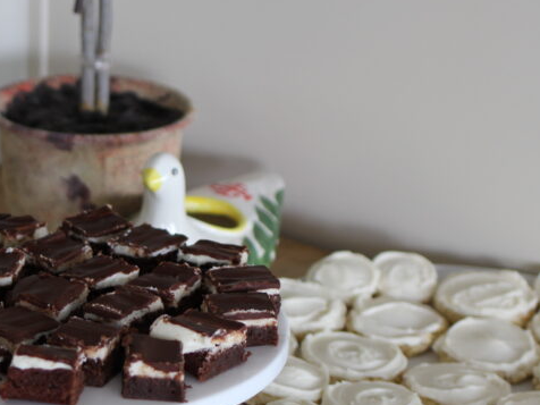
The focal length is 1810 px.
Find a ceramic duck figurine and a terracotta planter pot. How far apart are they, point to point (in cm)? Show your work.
Ceramic duck figurine: pixel (214, 202), depth: about 150.1 cm
Terracotta planter pot: pixel (79, 157), depth: about 148.3 cm
Difference in the image plane: about 11.8 cm
Depth difference = 150.1 - 148.3 = 1.8 cm
Distance = sqrt(difference in the image plane^2 + depth difference^2) = sqrt(11.8^2 + 1.8^2) = 11.9 cm
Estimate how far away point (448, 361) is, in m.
1.378
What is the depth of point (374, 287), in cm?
146.2
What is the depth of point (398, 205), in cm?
157.2
